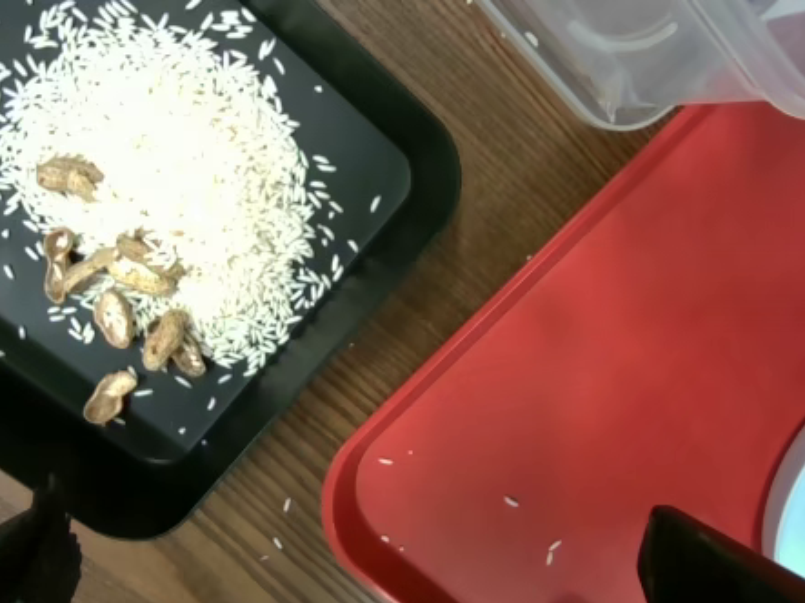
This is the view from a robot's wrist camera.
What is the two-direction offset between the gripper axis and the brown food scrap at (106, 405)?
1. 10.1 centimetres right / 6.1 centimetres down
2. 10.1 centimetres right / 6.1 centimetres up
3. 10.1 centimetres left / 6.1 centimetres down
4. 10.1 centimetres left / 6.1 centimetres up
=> 3
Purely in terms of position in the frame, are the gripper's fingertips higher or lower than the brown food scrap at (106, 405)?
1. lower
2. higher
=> 1
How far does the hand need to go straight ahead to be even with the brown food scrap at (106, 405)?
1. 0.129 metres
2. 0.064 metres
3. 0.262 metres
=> 1
